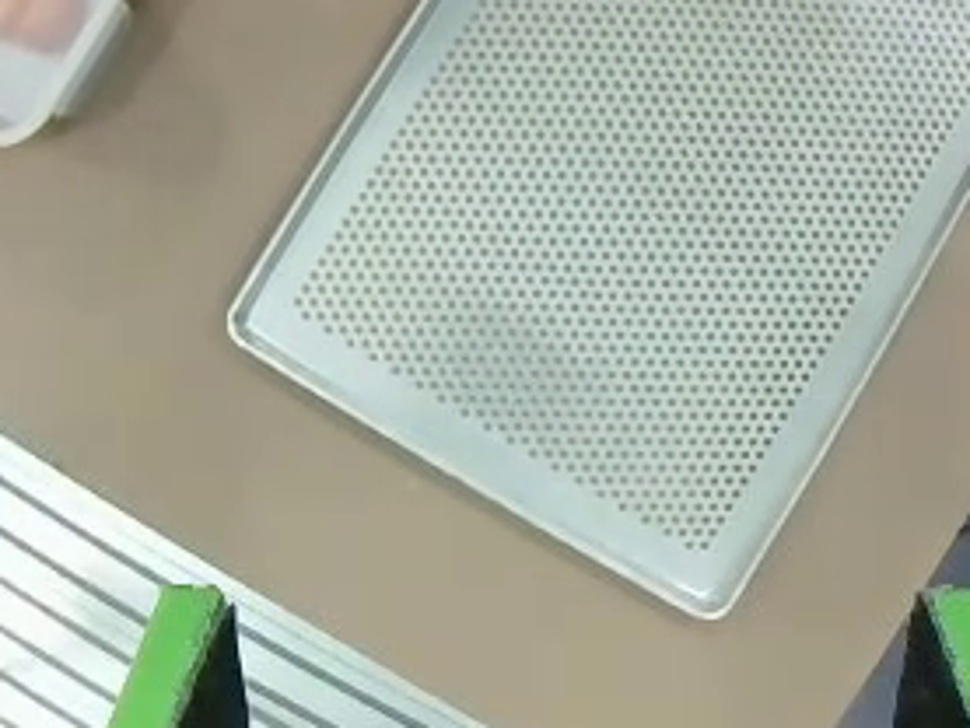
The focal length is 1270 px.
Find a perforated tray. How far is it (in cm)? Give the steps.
Pixel: (621, 222)
Opposite edges: (415, 15), (901, 314)
Size in the image = √((901 − 415)² + (314 − 15)²) = 571 px
Actual size ≈ 30.7 cm
Depth = focal length × actual size / size in the image = 1270 × 30.7 / 571 = 68.3 cm
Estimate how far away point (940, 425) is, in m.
0.677
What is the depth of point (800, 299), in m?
0.670
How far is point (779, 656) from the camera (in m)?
0.669
